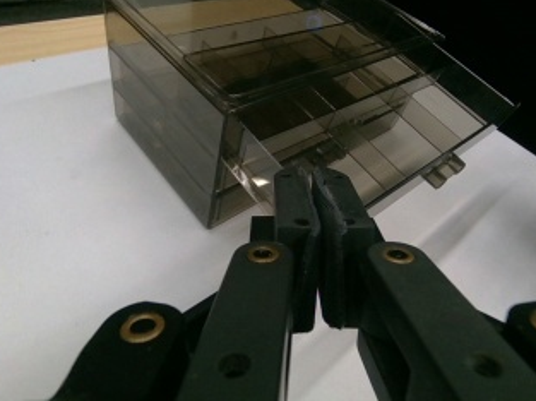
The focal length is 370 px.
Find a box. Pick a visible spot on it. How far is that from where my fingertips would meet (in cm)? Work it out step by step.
Where the fingertips would meet: at (315, 202), depth: about 11.2 cm
Box: at (218, 115), depth: about 18.9 cm
Ahead = object depth - fingertip depth = 18.9 - 11.2 = 7.7 cm
Right of the fingertips: about -4.3 cm
Down from the fingertips: about -4.3 cm
Total distance = sqrt(ahead^2 + right^2 + down^2) = sqrt(7.7^2 + (-4.3)^2 + (-4.3)^2) = 9.8 cm
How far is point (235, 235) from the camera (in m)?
0.263
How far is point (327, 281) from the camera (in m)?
0.087
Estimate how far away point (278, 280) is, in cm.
6.8
